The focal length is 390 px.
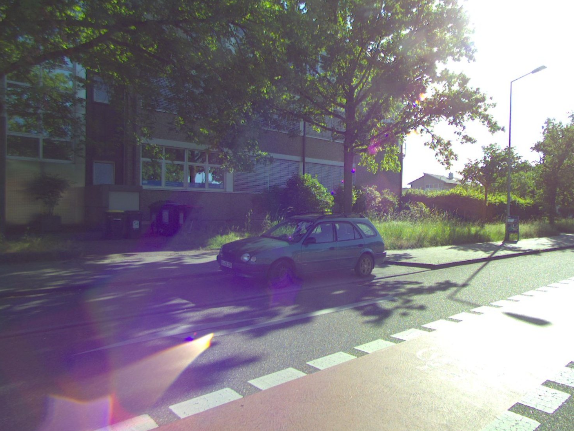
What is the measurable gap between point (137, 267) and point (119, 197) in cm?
746

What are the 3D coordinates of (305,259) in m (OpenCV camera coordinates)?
(0.39, 0.87, 8.06)

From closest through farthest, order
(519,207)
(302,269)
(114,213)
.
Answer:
(302,269) < (114,213) < (519,207)

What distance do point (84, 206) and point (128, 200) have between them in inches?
130

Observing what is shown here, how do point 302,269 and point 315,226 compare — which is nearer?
point 302,269

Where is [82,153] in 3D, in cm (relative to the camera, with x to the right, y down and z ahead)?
(-756, -221, 1486)

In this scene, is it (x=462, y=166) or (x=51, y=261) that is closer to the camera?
(x=51, y=261)

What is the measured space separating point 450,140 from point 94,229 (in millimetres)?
15861

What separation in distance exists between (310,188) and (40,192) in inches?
417

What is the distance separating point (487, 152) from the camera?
79.9 feet

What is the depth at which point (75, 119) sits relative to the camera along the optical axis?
14.0 m

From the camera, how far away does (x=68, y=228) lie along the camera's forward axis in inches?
603

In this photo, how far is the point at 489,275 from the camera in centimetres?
930

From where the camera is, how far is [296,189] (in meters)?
18.1

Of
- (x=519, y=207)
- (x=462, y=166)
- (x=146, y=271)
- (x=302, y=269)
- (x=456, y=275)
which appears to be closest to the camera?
(x=302, y=269)

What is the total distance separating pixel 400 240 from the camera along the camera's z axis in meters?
15.0

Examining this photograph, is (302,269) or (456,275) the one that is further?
(456,275)

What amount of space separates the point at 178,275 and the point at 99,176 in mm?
12620

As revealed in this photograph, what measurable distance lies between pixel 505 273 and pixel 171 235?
10983mm

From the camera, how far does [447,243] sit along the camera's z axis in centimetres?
1643

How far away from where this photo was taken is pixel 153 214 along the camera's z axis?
18.1 metres

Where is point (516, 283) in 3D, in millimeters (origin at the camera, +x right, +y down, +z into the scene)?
(5055, 1437, 8305)

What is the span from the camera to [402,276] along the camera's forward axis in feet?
30.5
